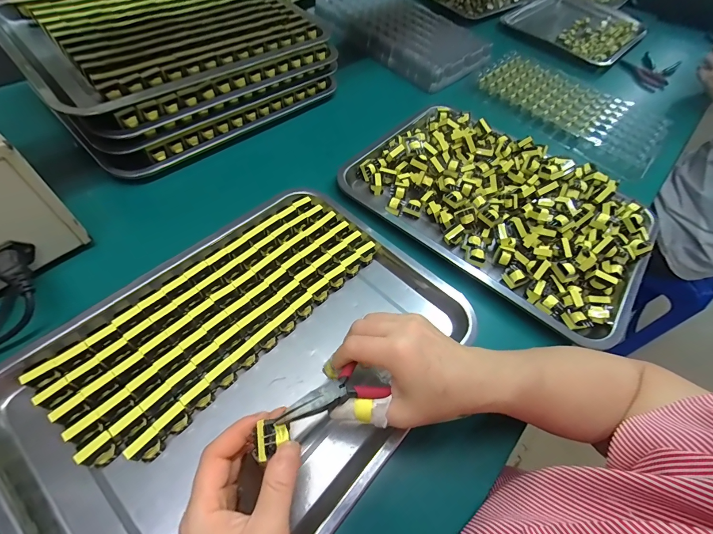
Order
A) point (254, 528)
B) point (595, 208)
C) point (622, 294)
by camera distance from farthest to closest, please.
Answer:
1. point (595, 208)
2. point (622, 294)
3. point (254, 528)

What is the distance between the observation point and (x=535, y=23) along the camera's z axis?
1035 mm

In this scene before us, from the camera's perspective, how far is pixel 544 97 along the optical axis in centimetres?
63.5

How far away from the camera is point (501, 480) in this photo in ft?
0.922

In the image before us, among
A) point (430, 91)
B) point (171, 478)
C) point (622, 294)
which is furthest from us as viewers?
point (430, 91)

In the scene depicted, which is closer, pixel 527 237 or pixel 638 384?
pixel 638 384

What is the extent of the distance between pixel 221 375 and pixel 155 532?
11.7 cm

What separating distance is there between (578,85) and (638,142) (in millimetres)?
181

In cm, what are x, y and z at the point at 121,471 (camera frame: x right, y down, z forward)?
(-18.8, 16.5, 26.7)

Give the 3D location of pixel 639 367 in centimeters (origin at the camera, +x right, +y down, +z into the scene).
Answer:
(25.5, 9.0, 29.6)

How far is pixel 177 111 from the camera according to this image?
0.438m

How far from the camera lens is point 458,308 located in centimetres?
36.4

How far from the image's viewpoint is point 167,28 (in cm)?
46.8

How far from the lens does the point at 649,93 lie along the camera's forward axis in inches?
28.80

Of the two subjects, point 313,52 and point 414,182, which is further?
point 313,52

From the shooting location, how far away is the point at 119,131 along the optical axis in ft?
1.334

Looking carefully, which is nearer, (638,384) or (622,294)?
(638,384)

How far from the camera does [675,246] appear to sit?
781 millimetres

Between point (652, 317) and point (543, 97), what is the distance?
2.642ft

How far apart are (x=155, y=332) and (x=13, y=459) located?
0.129 m

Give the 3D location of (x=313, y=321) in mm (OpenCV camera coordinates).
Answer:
(-47, 61, 368)

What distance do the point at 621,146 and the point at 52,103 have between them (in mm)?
823

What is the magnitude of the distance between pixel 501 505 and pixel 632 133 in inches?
26.65
